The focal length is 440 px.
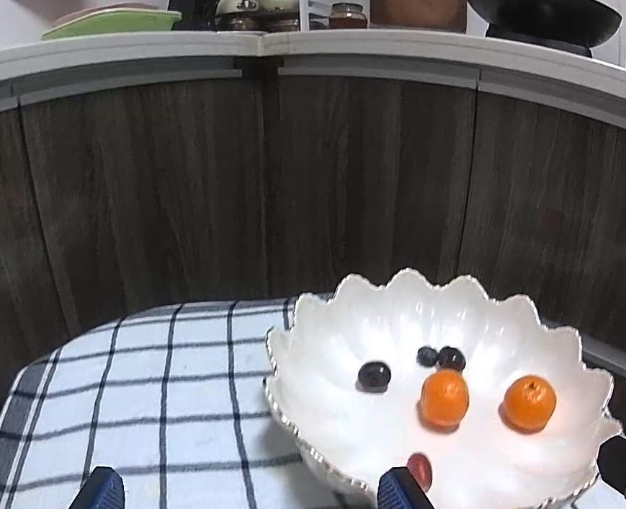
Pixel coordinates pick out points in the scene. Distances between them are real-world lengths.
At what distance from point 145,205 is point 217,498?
473mm

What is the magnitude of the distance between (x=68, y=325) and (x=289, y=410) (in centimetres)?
41.1

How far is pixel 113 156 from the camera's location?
0.56 meters

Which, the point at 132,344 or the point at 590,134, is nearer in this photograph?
the point at 132,344

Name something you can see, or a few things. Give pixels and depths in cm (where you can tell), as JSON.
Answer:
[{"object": "red grape", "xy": [420, 467]}, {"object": "white scalloped bowl", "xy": [537, 330], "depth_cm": 38.0}, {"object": "checked cloth", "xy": [141, 417], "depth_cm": 32.7}]

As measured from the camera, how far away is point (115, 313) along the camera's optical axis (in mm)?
613

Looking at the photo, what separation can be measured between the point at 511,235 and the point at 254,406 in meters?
0.46

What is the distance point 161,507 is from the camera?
0.25m

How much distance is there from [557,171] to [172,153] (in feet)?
1.82

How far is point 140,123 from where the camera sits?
0.58 m

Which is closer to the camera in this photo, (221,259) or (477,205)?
(477,205)

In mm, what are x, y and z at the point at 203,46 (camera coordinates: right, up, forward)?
(-153, 330, 619)

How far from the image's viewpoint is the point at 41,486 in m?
0.24

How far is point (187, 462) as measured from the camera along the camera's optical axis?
0.29m

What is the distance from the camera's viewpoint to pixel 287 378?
32.2 centimetres

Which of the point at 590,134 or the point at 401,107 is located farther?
the point at 401,107

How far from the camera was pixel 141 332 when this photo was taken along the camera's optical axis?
44.3 cm

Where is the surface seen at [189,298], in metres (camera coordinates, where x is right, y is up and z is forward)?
(-0.214, -0.074, 0.742)
